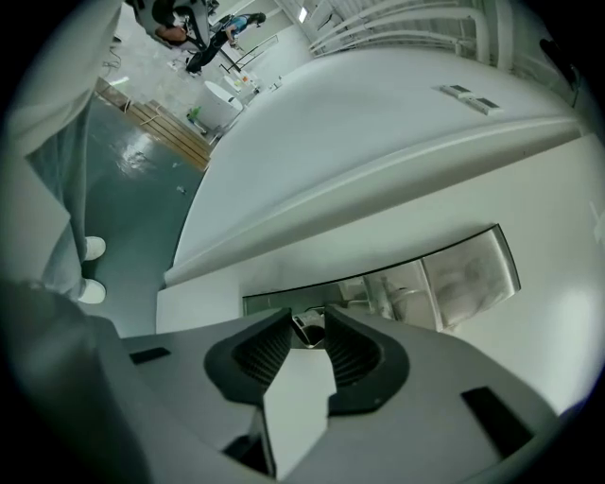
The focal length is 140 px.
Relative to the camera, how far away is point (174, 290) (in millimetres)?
404

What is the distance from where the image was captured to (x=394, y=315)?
0.362ft

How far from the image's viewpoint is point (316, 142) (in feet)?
1.321

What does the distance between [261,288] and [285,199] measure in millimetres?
240

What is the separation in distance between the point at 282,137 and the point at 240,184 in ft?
0.898

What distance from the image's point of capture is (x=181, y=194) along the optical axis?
914 mm

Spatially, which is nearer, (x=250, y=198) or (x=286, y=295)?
(x=286, y=295)

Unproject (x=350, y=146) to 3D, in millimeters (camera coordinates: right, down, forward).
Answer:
(120, -243, 325)

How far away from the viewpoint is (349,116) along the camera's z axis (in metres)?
0.380

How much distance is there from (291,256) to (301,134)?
0.504 m

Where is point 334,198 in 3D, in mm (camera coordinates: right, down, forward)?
(58, -80, 268)

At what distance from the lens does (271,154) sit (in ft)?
1.707

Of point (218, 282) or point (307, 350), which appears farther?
point (218, 282)

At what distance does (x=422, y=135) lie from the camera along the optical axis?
9.09 inches

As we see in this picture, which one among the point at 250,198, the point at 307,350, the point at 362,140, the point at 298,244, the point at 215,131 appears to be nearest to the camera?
the point at 307,350

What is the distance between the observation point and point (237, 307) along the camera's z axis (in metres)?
0.215

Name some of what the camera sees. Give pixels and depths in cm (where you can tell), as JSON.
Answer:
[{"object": "lock plate", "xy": [378, 284], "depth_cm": 12.6}, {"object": "key", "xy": [308, 330]}]

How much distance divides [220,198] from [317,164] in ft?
1.643
